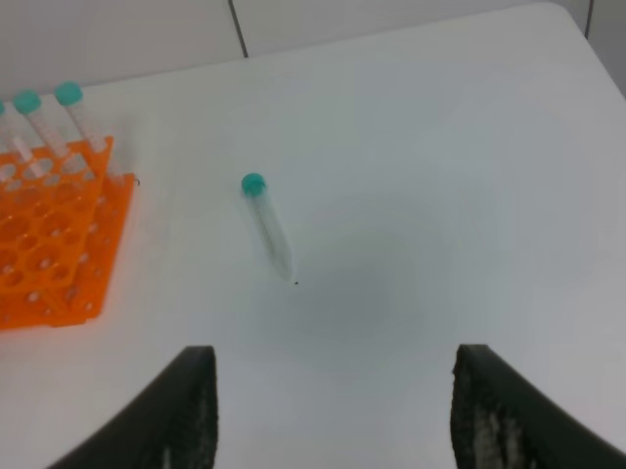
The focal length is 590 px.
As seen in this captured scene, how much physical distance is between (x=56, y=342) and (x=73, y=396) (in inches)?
16.10

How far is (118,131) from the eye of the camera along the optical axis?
0.641m

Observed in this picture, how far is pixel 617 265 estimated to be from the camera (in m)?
0.421

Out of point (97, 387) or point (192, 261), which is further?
point (192, 261)

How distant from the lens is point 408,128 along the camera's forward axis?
1.827 ft

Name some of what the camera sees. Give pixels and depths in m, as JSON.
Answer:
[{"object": "test tube", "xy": [267, 225], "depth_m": 0.510}, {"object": "rack", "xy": [49, 254], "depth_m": 0.470}]

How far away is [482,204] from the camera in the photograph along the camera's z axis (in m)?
0.480

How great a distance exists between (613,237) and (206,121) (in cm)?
40.0

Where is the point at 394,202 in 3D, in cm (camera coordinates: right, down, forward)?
(7.1, -3.0, 49.9)

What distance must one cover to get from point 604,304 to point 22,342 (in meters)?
0.438

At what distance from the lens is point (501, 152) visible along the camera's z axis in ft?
1.683

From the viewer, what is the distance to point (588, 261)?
427 millimetres

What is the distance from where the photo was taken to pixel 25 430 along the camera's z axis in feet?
0.282

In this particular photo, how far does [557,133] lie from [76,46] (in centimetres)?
51.0

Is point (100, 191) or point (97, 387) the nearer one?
point (97, 387)

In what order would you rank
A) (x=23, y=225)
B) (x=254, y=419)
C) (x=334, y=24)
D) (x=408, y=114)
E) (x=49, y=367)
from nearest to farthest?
1. (x=254, y=419)
2. (x=49, y=367)
3. (x=23, y=225)
4. (x=408, y=114)
5. (x=334, y=24)

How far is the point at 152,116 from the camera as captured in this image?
64.7 centimetres

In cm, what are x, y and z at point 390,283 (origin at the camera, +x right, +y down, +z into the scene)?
(6.0, 3.5, 44.6)
